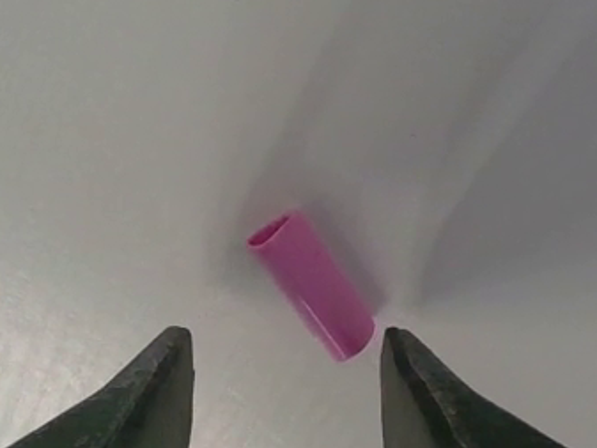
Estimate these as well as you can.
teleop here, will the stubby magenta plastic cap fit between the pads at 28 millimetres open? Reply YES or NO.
YES
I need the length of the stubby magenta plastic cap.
Roughly 33 millimetres at its longest.
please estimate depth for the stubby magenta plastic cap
The depth is 153 millimetres.
